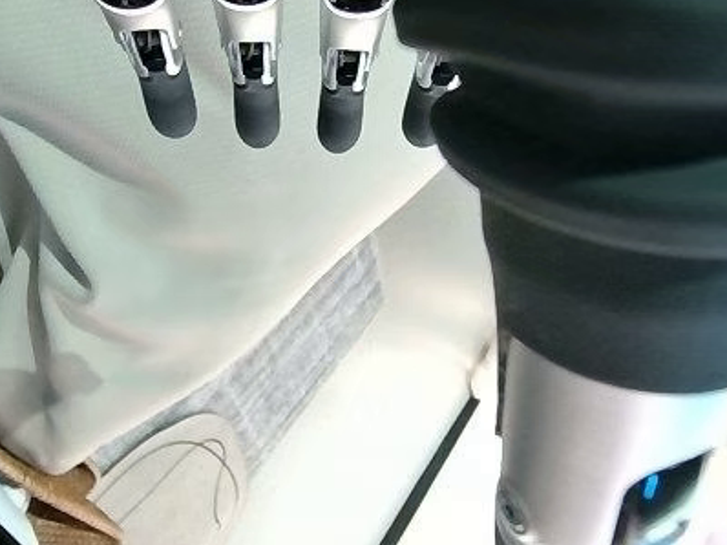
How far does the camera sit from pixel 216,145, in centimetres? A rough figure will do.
29 centimetres

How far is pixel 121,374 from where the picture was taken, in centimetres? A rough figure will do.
38 centimetres

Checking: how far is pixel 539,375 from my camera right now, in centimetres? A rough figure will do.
9 centimetres

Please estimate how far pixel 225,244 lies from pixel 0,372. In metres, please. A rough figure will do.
0.20 metres

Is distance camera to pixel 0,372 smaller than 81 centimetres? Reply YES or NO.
YES

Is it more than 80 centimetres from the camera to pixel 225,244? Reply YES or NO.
NO

